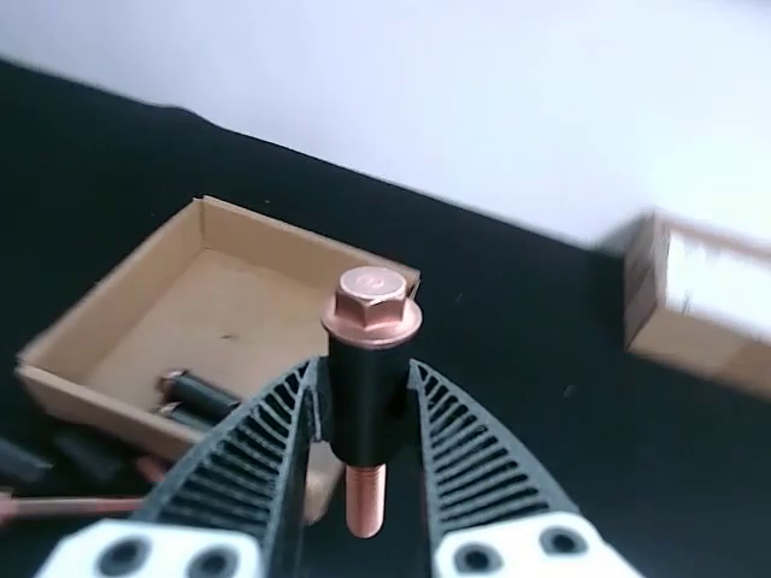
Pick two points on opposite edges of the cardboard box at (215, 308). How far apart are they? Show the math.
Real size: about 17.5 cm
Edges: (64, 418), (316, 235)
Size in the image = sqrt((316 - 64)^2 + (418 - 235)^2) = 311 px
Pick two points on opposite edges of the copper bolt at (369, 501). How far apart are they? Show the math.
Real size: about 1.0 cm
Edges: (346, 501), (383, 501)
Size in the image = 383 - 346 = 37 px
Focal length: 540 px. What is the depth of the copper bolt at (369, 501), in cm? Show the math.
Distance from the camera = focal length * real size / size in the image = 540 * 1.0 / 37 = 14.6 cm
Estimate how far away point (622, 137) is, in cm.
42.9
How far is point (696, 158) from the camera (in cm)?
42.4
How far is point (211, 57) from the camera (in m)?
0.48
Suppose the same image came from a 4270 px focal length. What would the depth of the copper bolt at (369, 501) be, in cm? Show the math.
Distance from the camera = focal length * real size / size in the image = 4270 * 1.0 / 37 = 115.4 cm
